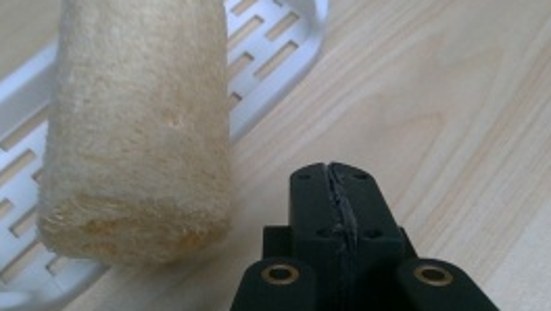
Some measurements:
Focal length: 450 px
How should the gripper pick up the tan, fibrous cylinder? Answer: Grip it gently around its sides so the fibres aren't crushed.
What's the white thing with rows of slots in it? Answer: A plastic tray or basket
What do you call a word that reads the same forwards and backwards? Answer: It's called a palindrome, like "level".
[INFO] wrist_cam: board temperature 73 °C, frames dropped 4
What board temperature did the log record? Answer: 73 °C
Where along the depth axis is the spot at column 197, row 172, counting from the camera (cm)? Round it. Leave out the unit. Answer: 12
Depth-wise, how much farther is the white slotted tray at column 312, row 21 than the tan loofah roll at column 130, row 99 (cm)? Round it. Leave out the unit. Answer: 6
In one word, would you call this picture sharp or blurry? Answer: Blurry
